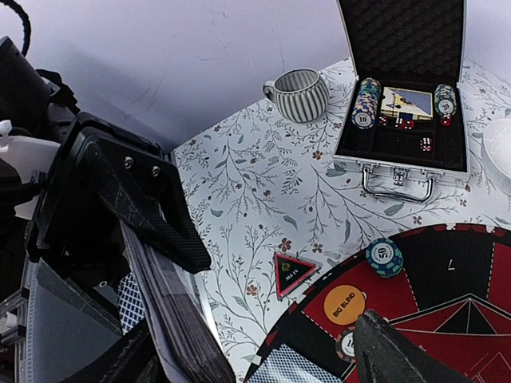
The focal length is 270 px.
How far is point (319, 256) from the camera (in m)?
0.340
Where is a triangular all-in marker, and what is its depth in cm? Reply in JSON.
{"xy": [291, 270], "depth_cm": 33.9}
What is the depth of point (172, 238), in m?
0.109
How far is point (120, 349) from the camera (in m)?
0.062
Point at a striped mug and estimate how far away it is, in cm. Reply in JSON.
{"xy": [299, 93], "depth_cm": 43.2}
